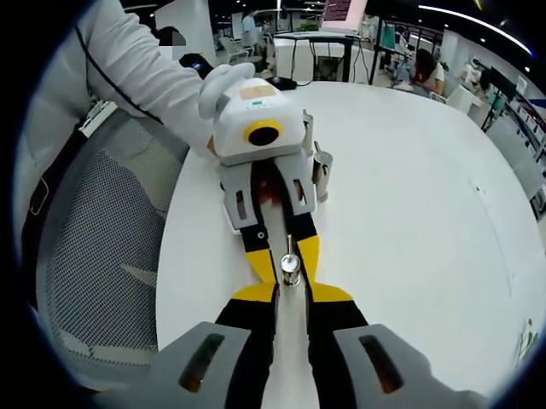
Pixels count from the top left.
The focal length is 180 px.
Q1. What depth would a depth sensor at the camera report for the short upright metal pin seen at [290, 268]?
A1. I'd estimate 0.114 meters.

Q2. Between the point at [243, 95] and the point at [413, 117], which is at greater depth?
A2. My answer is the point at [413, 117].

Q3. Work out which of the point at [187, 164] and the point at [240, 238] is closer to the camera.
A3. The point at [240, 238] is the nearer one.

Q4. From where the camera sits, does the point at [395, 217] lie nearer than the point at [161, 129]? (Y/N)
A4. Y

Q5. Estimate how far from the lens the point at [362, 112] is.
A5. It's roughly 0.350 meters from the lens.

